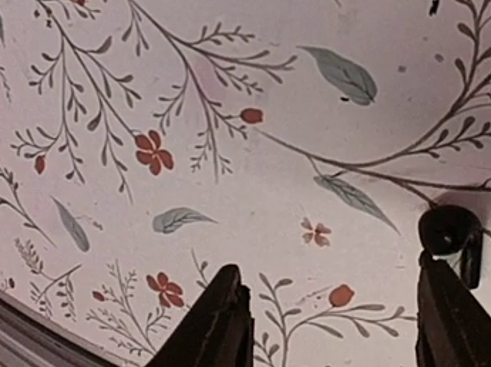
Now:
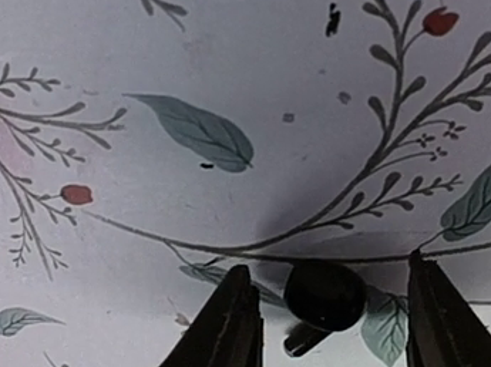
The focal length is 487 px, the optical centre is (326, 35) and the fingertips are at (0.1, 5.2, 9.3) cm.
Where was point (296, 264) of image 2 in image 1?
[396, 183]
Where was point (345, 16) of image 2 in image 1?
[442, 3]
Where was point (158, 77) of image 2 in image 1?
[320, 36]
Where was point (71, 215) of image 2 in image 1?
[245, 131]
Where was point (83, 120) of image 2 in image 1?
[266, 62]
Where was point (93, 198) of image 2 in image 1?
[262, 119]
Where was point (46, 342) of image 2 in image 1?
[196, 239]
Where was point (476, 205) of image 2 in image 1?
out of view
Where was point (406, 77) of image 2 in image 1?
[481, 47]
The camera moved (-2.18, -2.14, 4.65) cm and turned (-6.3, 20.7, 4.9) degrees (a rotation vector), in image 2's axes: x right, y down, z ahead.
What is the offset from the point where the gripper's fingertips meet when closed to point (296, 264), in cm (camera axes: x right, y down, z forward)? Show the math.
In image 1: (396, 183)
Lens distortion: noticeable, but triangulation still works here
Corrected for the turn = (396, 183) rotated by (6.3, -20.7, -4.9) degrees = (228, 128)
Shift in y = 128 - 264 = -136 px
Pixels from centre = 128 - 35 = 93 px
Depth = (focal length · move down - pixels from centre · move ahead) / shift = (487 · (-2.14) - 93 · 4.65) / (-136) = (-1042.18 - 432.45) / (-136) = -1474.63 / (-136) = 10.8 cm
Right of the camera ≈ -0.7 cm
Down from the camera ≈ 5.5 cm
Offset = (right, down, depth) - fingertips = (-0.7, 5.5, 10.8) - (0.1, 5.2, 9.3) = (-0.8, 0.3, 1.5) cm
Between the fingers? maybe
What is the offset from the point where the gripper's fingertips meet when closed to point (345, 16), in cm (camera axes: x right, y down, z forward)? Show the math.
In image 1: (442, 3)
Lens distortion: small
Corrected for the turn = (442, 3) rotated by (6.3, -20.7, -4.9) degrees = (259, -53)
Shift in x = 259 - 345 = -86 px
Pixels from centre = 259 - 326 = -67 px
Depth = (focal length · move right - pixels from centre · move ahead) / shift = (487 · (-2.18) - (-67) · 4.65) / (-86) = (-1061.66 - (-311.55)) / (-86) = -750.11 / (-86) = 8.7 cm
Right of the camera = (x - centre x) · depth / focal length = (345 - 326) · 8.7 / 487 = 0.3 cm
Down from the camera = (y - centre y) · depth / focal length = (16 - 35) · 8.7 / 487 = -0.3 cm
Offset = (right, down, depth) - fingertips = (0.3, -0.3, 8.7) - (0.1, 5.2, 9.3) = (0.2, -5.5, -0.6) cm
Between the fingers? no
